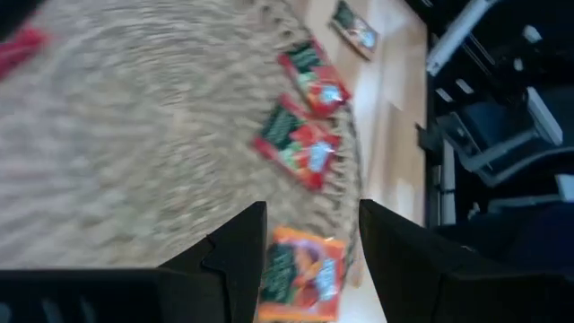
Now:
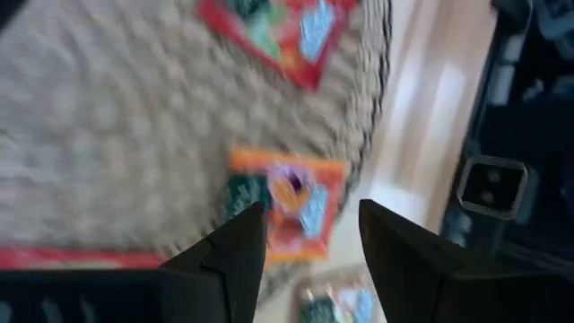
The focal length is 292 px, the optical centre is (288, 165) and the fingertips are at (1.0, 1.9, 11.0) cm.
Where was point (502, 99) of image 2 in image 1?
[451, 218]
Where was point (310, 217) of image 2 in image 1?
[323, 284]
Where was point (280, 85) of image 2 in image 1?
[298, 189]
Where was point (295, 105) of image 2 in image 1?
[308, 202]
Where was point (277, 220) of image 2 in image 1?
[300, 284]
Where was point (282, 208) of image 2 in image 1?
[304, 275]
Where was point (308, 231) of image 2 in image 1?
[321, 296]
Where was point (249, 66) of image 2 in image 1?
[280, 177]
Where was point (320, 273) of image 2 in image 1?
out of view
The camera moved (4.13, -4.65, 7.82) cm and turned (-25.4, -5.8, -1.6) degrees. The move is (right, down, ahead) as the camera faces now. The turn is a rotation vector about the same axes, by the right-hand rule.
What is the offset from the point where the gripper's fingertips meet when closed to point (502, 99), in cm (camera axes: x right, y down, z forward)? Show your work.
Same point in image 1: (451, 218)
Lens distortion: small
Corrected for the turn = (451, 218) rotated by (25.4, 5.8, 1.6) degrees = (496, 91)
Shift in y = 91 - 99 = -8 px, too small to triangulate
Depth: about 27.0 cm
Right of the camera: about 20.1 cm
Down from the camera: about -6.2 cm
From the fingertips = (right, down, depth) - fingertips = (20.1, -6.2, 27.0) - (1.0, 1.9, 11.0) = (19.1, -8.1, 16.0) cm
Between the fingers? no
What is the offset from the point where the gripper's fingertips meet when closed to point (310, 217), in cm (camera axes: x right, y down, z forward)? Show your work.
Same point in image 1: (323, 284)
Lens distortion: small
Corrected for the turn = (323, 284) rotated by (25.4, 5.8, 1.6) degrees = (349, 150)
Shift in y = 150 - 217 = -67 px
Pixels from centre = 150 - 165 = -15 px
Depth = (focal length * move down - pixels from centre * move ahead) / shift = (292 * (-4.65) - (-15) * 7.82) / (-67) = (-1357.8 - (-117.3)) / (-67) = -1240.5 / (-67) = 18.5 cm
Right of the camera = (x - centre x) * depth / focal length = (310 - 288) * 18.5 / 292 = 1.4 cm
Down from the camera = (y - centre y) * depth / focal length = (217 - 165) * 18.5 / 292 = 3.3 cm
From the fingertips = (right, down, depth) - fingertips = (1.4, 3.3, 18.5) - (1.0, 1.9, 11.0) = (0.4, 1.4, 7.5) cm
Between the fingers? no
